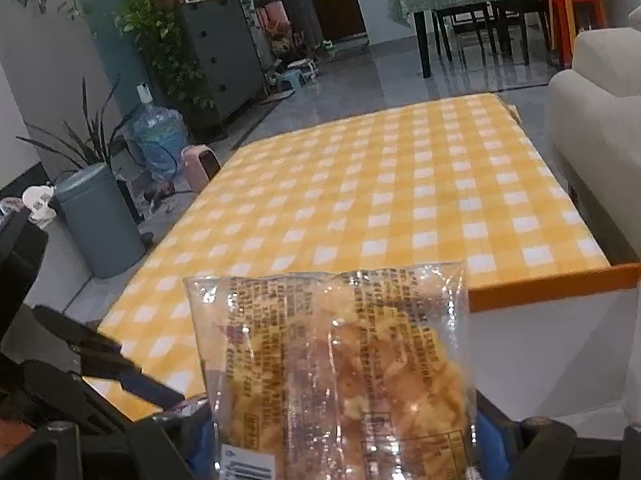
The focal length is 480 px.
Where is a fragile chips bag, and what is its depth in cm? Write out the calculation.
Pixel: (334, 383)
Endpoints: (213, 408), (472, 395)
Apparent span = √((472 − 213)² + (408 − 395)²) = 259 px
Physical span ≈ 6.7 cm
Depth = focal length × physical span ÷ apparent span = 480 × 6.7 ÷ 259 = 12.4 cm
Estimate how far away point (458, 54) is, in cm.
356.4
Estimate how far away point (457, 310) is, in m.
0.129
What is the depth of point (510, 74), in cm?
272.5
